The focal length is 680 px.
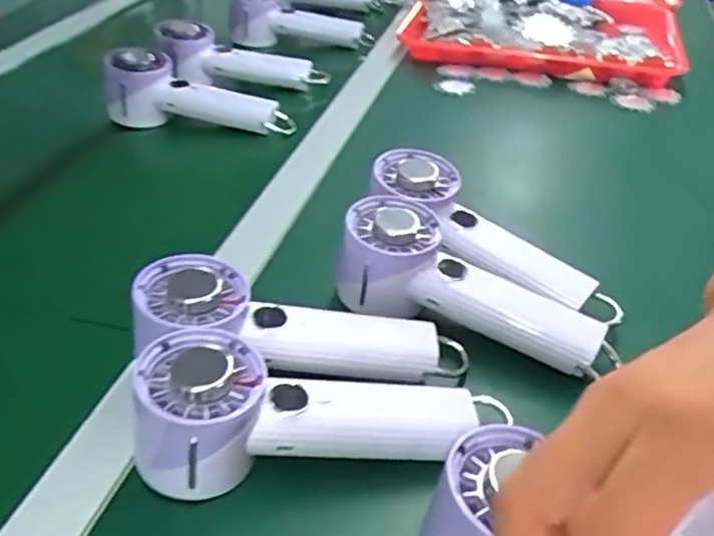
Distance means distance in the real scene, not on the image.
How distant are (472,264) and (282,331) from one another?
0.458 feet

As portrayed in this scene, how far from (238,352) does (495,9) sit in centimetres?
65.3

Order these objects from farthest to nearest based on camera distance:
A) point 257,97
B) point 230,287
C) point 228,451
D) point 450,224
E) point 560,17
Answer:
1. point 560,17
2. point 257,97
3. point 450,224
4. point 230,287
5. point 228,451

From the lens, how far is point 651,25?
947mm

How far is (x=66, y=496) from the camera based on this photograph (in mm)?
354

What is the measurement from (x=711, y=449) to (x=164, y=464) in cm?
24.4

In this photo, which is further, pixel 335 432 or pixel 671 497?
pixel 335 432

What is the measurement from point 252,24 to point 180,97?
0.769ft

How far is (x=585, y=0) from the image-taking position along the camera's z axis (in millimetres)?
921

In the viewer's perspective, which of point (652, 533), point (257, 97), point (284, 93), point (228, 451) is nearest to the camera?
point (652, 533)

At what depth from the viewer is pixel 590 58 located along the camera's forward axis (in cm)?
78.3

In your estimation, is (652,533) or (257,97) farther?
(257,97)

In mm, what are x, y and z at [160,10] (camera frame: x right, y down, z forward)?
(-335, -440, 1167)

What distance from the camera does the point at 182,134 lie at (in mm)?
683

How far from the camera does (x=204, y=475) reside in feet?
1.10

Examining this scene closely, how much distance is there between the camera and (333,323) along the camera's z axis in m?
0.41

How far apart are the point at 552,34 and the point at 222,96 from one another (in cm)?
40.4

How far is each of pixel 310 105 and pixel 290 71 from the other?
45mm

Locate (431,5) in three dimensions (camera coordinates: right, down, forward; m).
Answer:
(0.098, -0.344, 0.894)

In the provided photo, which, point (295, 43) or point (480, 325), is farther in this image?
point (295, 43)

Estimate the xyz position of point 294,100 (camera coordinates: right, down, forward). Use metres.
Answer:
(-0.071, -0.188, 0.767)

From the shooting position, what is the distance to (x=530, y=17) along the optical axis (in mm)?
847

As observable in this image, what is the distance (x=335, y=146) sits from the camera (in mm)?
683
